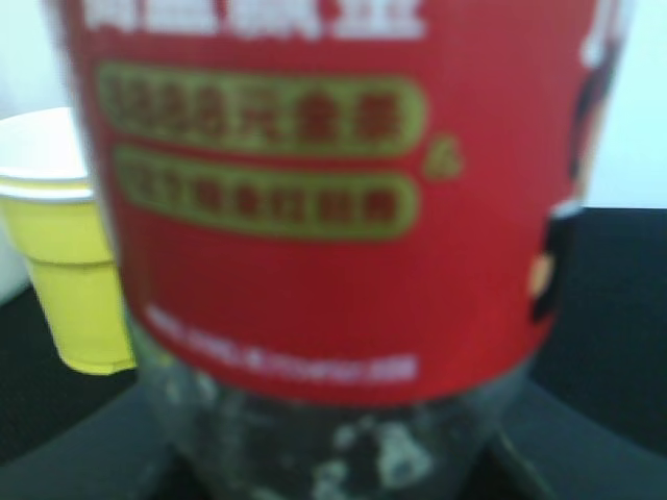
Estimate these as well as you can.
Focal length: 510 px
**Question:** depth check: the point at [566, 326] beyond the point at [601, 247]?
**Answer:** no

**Question:** Now find how far the point at [636, 350] is from the point at [566, 326]. Report lengths in centimeters.
**Answer:** 3.2

**Question:** What's the distance from my viewpoint to the point at [636, 408] in centimeters?
**Answer:** 21.5

**Question:** If I'm looking through this camera, how far away is the point at [636, 350] in centimeters?
**Answer:** 24.7

**Question:** How far does the point at [601, 247] sit from the point at [636, 408] in centimeters?
**Answer:** 13.9

